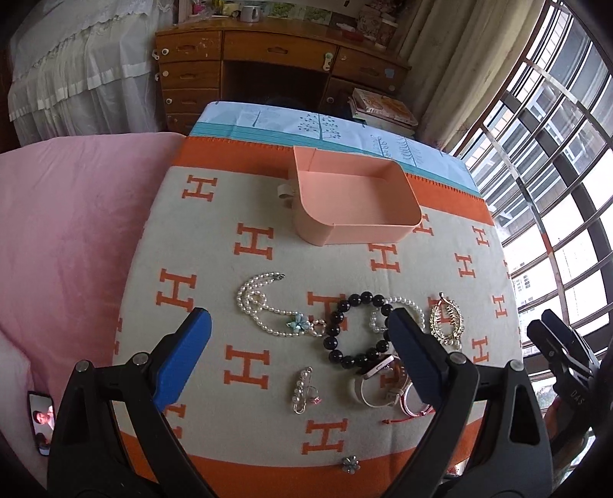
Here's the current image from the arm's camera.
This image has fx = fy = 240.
[request] In this photo, does the spot at pixel 198,377 lie less than 33 centimetres from the point the shot was taken from?
[reply] Yes.
[request] Camera distance of the spot at pixel 243,243? Round it. Don't use digits.
[reply] Twenty-eight centimetres.
[request] What's nearer the camera in this picture, the spot at pixel 345,77 or the spot at pixel 251,242?
[reply] The spot at pixel 251,242.
[request] From where this photo was taken, how far away is the spot at pixel 167,125? Round it. Don't use digits.
[reply] One hundred nineteen centimetres.
[request] So is the spot at pixel 233,348 further from the camera than 10 centimetres, would you say?
[reply] Yes.
